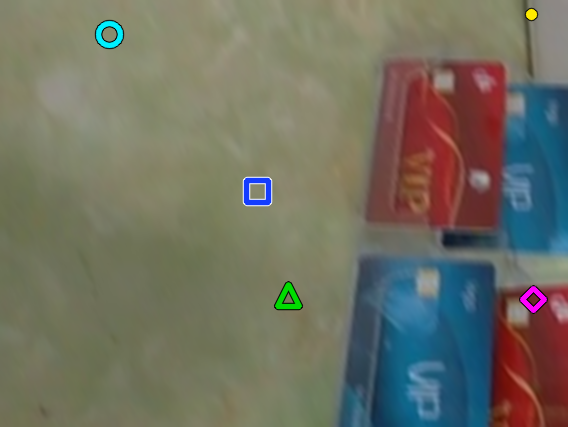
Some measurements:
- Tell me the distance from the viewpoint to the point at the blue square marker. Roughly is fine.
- 32 cm
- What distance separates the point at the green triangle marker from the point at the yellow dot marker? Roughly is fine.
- 32 cm
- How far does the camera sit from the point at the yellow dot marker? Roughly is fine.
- 54 cm
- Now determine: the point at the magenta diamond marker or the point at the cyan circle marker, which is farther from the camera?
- the point at the magenta diamond marker
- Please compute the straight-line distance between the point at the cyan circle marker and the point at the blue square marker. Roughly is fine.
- 7 cm
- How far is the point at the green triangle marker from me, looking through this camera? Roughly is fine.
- 32 cm
